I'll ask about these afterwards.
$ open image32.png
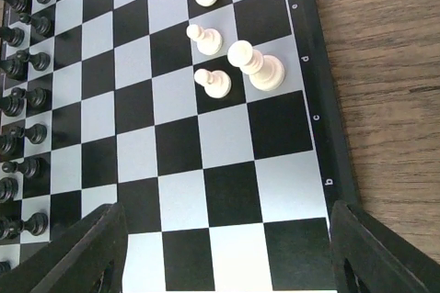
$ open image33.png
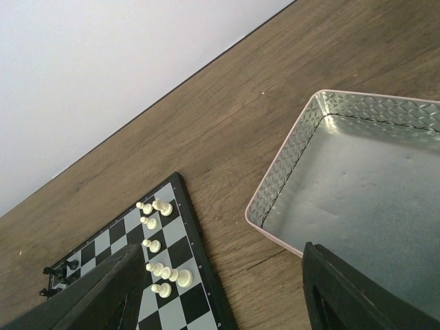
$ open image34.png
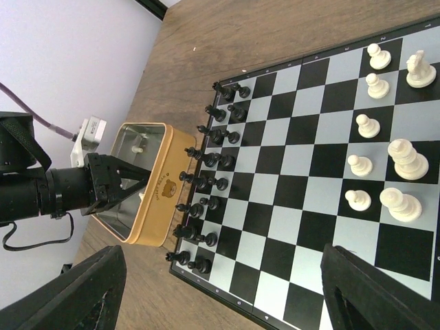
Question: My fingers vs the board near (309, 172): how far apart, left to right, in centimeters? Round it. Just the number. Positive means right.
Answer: +8

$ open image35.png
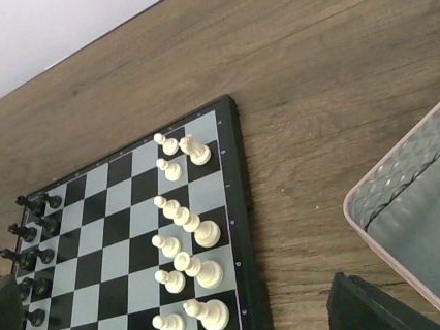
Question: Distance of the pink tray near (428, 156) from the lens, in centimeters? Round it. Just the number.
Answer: 24

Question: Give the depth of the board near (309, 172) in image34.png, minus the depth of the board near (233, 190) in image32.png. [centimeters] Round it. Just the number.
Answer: 6

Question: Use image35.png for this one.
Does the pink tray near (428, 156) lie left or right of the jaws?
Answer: right

